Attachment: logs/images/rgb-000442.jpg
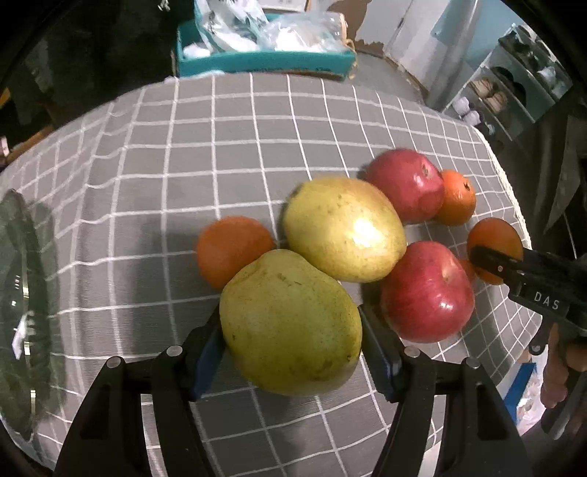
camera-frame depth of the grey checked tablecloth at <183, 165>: 6.4in.
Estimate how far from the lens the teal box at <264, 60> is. 11.6in.
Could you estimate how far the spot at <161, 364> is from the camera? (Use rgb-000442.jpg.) 2.4in.
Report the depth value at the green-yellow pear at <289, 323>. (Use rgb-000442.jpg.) 3.1in.
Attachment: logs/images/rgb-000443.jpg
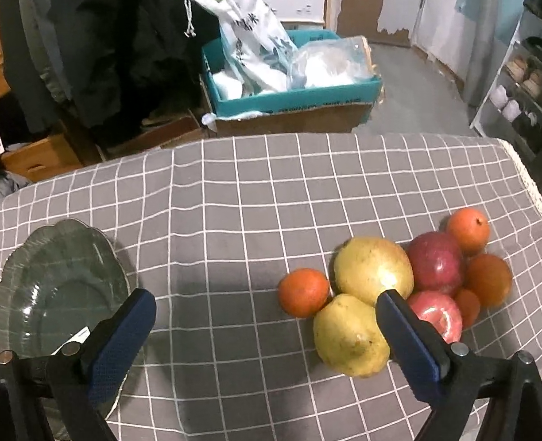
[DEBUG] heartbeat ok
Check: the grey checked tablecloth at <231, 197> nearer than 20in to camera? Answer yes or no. Yes.
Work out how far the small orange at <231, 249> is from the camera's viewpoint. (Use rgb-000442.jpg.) 4.5in.
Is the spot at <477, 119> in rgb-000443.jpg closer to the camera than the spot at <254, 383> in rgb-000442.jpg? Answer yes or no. No.
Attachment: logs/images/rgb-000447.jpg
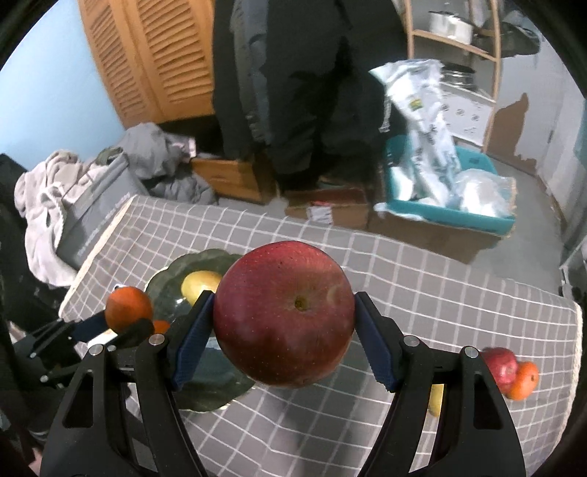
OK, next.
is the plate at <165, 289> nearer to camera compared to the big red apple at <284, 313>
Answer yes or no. No.
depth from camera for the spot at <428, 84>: 14.3in.
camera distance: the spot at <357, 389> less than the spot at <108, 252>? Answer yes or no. Yes.
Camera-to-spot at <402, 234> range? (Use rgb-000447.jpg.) 19.1in.
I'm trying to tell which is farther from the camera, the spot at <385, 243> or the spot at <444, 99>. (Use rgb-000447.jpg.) The spot at <444, 99>.
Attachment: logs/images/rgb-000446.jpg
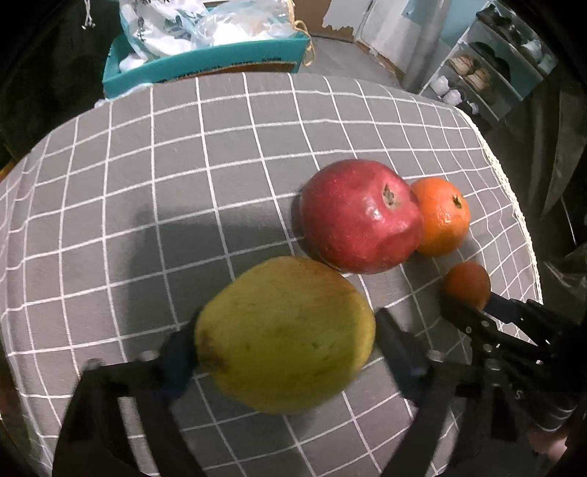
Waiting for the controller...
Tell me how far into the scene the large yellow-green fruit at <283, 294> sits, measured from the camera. 3.1in.
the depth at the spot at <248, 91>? 6.1in.
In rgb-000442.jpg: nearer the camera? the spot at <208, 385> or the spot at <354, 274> The spot at <208, 385>.
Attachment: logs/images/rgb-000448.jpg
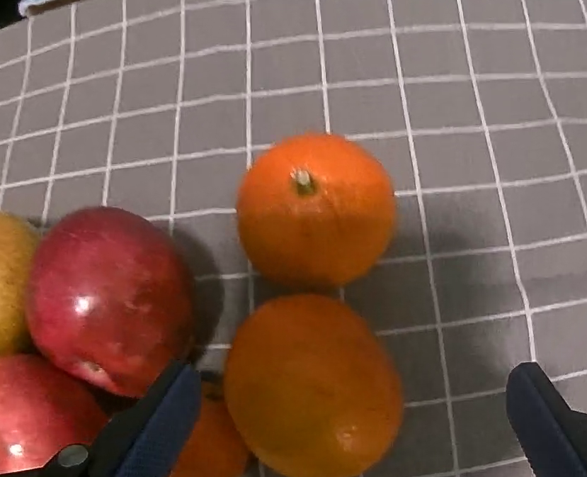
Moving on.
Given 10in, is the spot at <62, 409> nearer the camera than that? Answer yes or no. Yes.
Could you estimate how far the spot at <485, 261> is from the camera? 7.3in.
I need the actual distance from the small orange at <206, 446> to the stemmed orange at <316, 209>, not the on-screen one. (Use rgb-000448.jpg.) 3.6in.
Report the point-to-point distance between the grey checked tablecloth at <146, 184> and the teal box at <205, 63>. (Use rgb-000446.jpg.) 10.4in.
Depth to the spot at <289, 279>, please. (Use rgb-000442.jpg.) 3.4in.
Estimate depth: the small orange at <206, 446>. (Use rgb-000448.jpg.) 5.5in.
